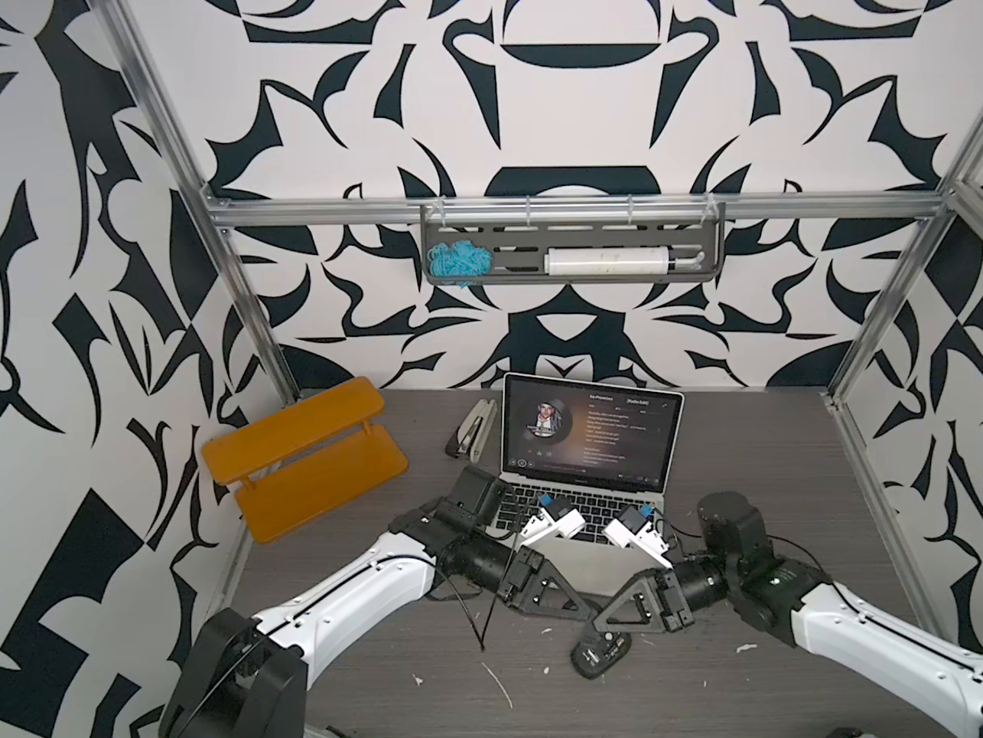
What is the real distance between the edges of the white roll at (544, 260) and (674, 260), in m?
0.20
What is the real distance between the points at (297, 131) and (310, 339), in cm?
40.2
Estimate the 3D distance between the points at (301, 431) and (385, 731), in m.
0.49
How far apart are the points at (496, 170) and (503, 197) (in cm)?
4.3
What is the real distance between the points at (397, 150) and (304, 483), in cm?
58.5
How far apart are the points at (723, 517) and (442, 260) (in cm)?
58.9
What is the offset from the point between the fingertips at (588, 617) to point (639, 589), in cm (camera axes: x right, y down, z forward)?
5.6, -3.5, -1.2
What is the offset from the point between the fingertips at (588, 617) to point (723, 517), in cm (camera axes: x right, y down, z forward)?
14.2, -12.0, -4.1
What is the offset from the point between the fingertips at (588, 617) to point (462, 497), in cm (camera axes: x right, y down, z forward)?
-14.6, -13.8, 0.4
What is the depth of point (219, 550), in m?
1.01
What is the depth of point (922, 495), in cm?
101.8
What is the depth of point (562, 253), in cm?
92.0
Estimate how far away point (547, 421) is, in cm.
100.6
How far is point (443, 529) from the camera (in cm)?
63.4
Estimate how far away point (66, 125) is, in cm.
68.3
